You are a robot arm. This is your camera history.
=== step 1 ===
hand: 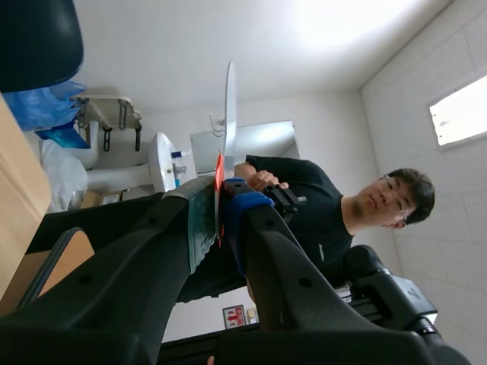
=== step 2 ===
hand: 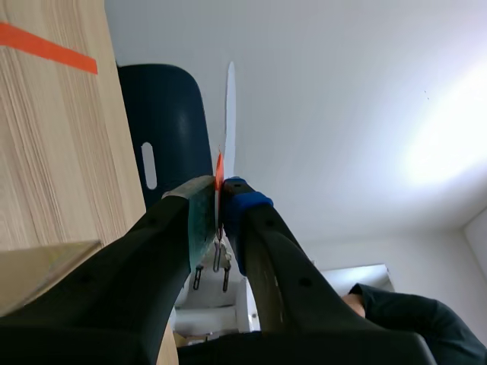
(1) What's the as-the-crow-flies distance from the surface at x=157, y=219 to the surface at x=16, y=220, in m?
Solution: 0.23
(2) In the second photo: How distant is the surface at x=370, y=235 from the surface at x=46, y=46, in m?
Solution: 2.35
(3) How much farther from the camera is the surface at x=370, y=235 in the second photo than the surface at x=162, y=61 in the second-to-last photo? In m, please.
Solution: 0.61
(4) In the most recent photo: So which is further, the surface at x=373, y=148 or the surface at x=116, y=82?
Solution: surface at x=373, y=148
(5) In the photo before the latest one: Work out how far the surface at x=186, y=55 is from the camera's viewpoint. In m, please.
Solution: 1.67
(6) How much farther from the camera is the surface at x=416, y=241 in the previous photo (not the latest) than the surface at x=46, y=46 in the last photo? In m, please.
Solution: 1.87
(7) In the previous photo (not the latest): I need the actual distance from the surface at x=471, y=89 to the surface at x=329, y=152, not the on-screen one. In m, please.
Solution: 1.08
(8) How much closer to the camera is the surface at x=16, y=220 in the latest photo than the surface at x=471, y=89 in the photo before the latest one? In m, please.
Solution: 1.29
